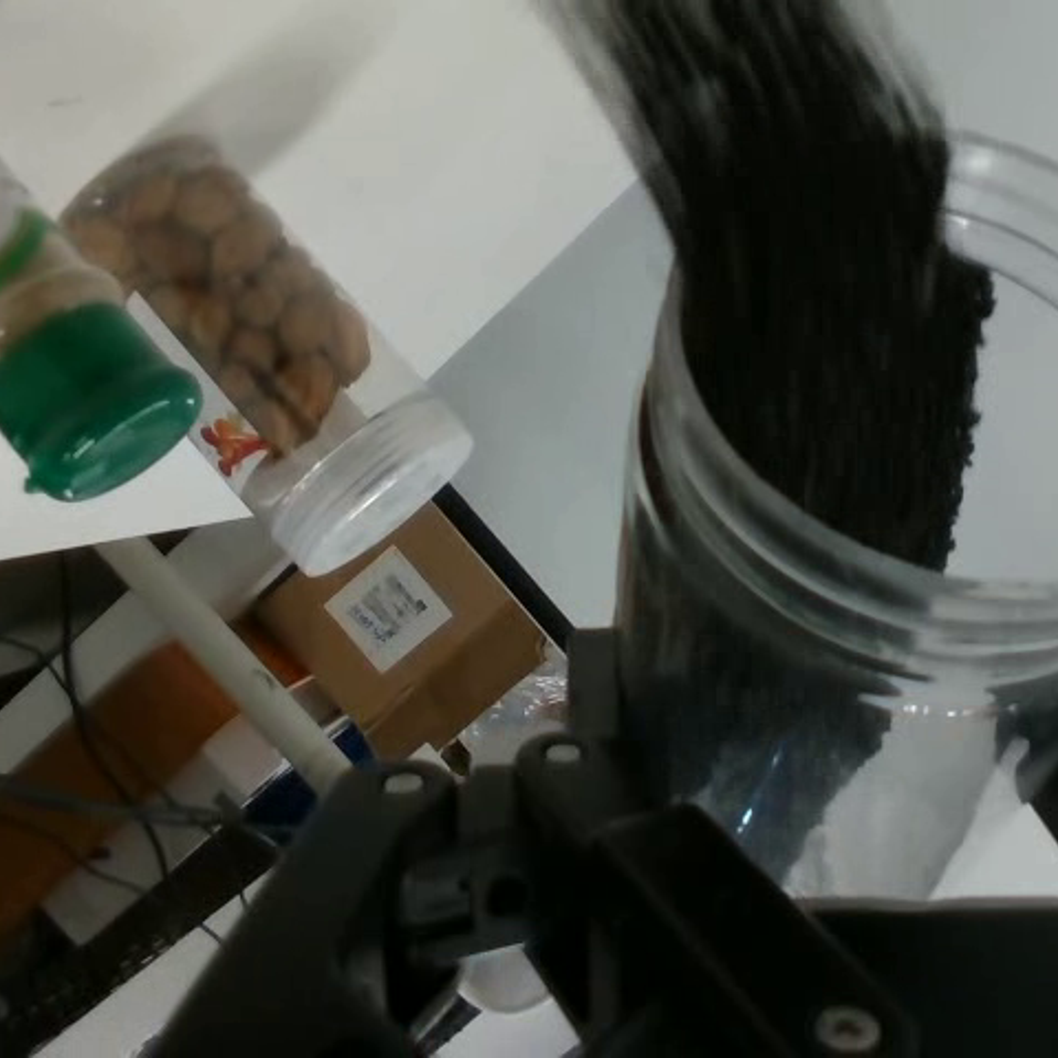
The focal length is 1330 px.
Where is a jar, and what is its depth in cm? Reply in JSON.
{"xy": [217, 276], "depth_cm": 37.8}
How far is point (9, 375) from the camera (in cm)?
25.1
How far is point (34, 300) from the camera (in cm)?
25.2
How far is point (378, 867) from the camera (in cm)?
12.1
